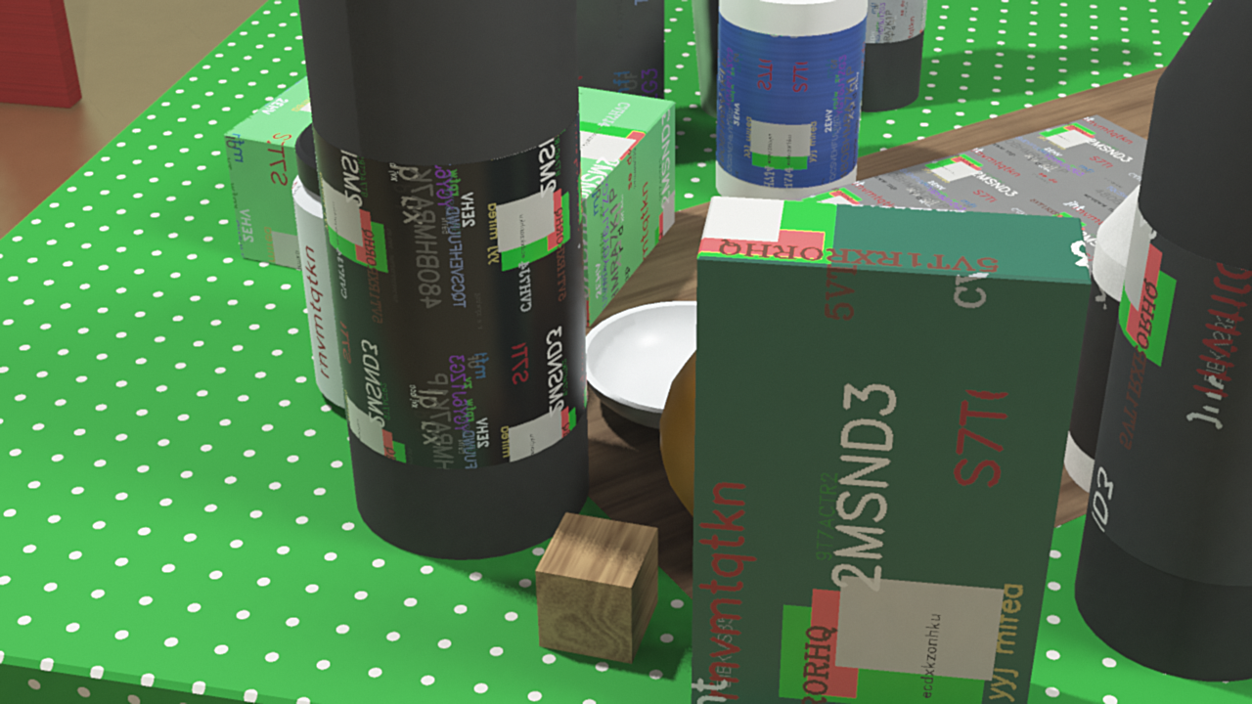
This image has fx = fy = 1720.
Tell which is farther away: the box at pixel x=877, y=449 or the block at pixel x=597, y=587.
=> The block.
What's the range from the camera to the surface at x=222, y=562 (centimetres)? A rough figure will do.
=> 61 centimeters.
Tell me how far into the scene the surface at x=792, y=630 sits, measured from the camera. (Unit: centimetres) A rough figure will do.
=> 51 centimeters.
